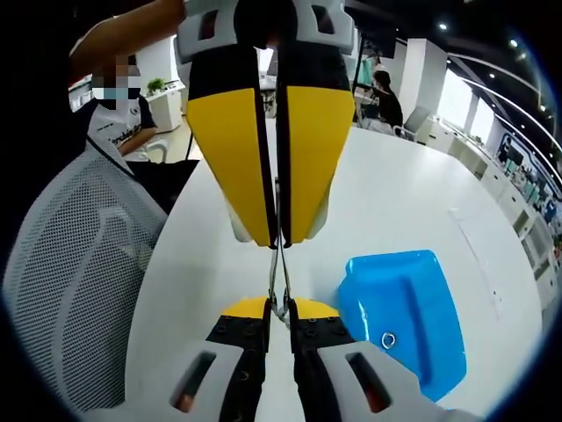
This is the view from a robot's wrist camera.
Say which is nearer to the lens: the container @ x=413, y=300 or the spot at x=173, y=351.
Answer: The spot at x=173, y=351
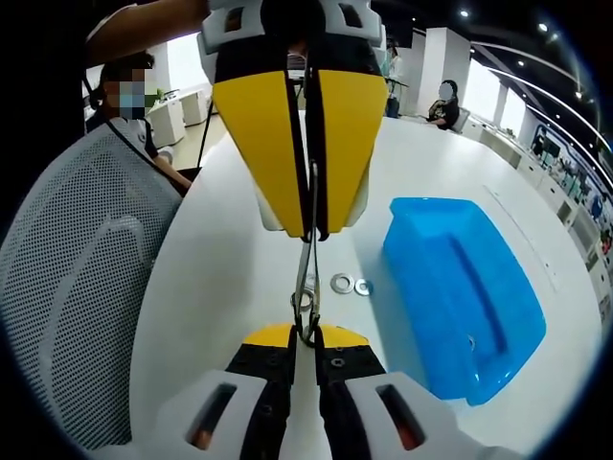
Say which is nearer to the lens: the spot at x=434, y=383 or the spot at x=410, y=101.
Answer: The spot at x=434, y=383
